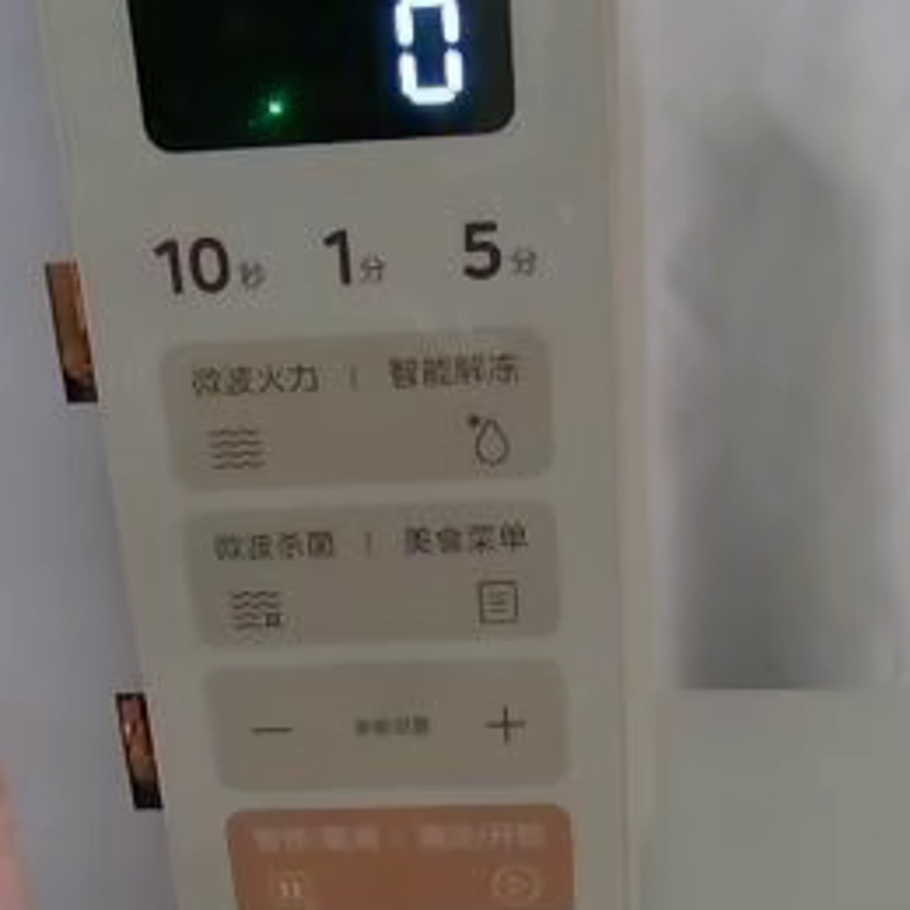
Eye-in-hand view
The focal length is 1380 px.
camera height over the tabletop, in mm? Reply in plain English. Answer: It's 218 mm up.
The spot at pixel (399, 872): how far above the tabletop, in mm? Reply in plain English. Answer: Its height is 87 mm.
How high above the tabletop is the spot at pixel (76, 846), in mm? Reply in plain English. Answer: Its height is 90 mm.
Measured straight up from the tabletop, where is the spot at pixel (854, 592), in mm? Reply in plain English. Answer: Its height is 0 mm.
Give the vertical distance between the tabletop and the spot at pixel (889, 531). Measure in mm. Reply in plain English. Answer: It's 27 mm up.
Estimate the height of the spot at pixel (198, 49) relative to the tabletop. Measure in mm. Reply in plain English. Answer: Its height is 219 mm.
